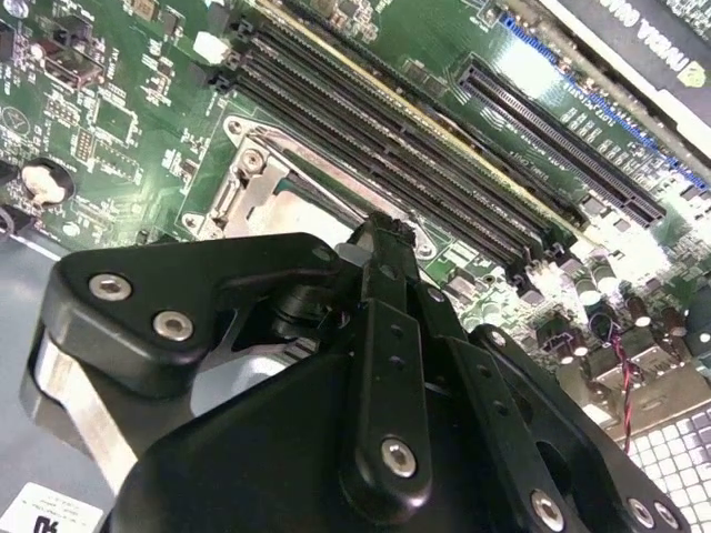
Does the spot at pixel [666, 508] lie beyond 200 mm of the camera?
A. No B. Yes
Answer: A.
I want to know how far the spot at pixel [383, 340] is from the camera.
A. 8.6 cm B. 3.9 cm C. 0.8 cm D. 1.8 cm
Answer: A.
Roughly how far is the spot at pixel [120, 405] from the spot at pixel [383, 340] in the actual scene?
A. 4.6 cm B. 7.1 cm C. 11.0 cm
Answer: A.
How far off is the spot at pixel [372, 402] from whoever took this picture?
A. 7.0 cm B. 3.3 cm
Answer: A.
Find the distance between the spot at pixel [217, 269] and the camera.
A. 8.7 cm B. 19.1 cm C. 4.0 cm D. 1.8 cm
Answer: A.
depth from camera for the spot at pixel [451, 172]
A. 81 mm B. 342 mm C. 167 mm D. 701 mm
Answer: C.
